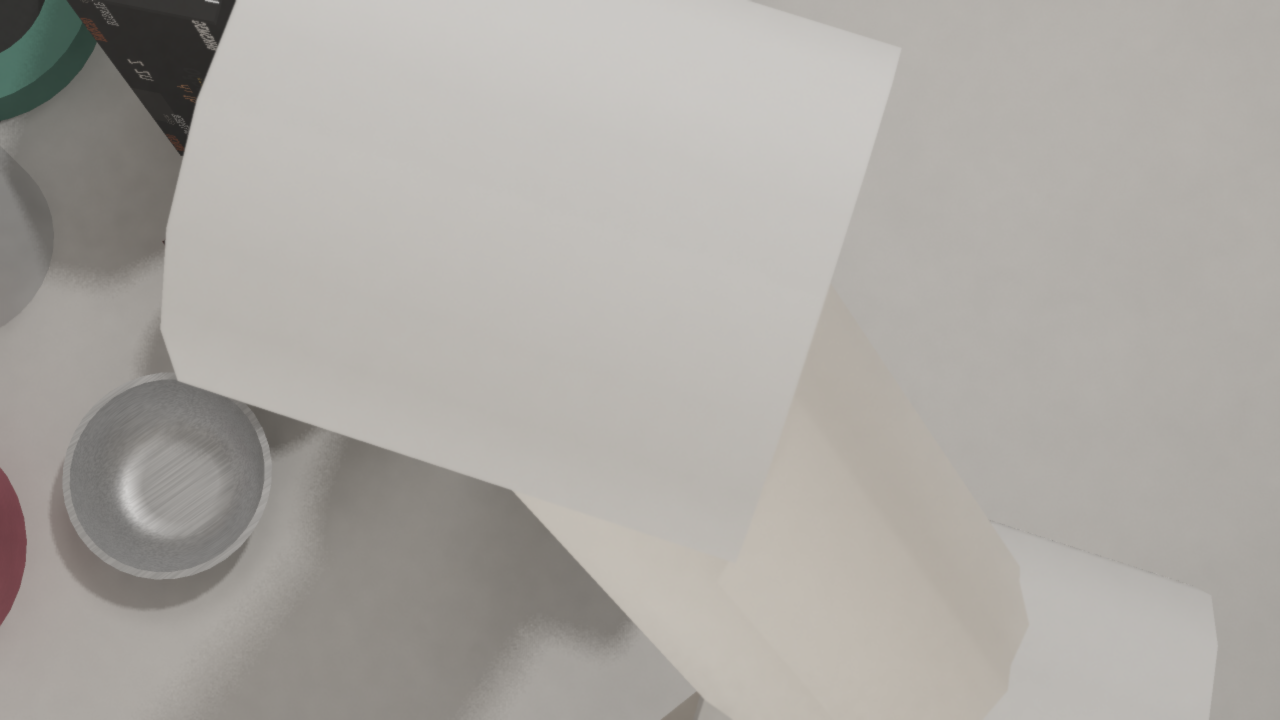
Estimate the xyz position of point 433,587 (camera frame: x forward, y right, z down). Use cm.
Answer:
(84.1, -8.8, 9.6)

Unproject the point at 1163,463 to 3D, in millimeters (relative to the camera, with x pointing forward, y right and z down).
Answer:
(852, 225, 44)

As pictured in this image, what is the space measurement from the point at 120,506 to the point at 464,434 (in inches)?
19.93

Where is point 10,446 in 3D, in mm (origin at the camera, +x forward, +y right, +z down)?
(852, -271, 37)

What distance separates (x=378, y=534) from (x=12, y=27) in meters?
0.285

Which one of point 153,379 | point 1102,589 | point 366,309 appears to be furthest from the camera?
point 153,379

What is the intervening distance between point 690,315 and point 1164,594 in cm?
21.1

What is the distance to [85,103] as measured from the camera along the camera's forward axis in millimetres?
884

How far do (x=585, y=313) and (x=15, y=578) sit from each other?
552 millimetres

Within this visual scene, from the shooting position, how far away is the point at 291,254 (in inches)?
14.01

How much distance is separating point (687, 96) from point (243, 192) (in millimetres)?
81

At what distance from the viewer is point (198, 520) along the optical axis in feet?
2.762

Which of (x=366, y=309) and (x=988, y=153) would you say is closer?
(x=366, y=309)

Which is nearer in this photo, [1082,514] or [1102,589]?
[1102,589]

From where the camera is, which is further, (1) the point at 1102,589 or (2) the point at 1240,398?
(2) the point at 1240,398

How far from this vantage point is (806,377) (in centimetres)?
40.6

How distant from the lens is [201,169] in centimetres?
35.5

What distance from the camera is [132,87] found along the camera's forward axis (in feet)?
2.592

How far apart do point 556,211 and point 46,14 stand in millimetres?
586

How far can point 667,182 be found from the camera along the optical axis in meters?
0.350

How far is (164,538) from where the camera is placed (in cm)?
83.9

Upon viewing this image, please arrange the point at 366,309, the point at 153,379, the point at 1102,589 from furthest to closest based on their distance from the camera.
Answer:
the point at 153,379, the point at 1102,589, the point at 366,309

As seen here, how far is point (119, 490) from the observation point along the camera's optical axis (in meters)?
0.842
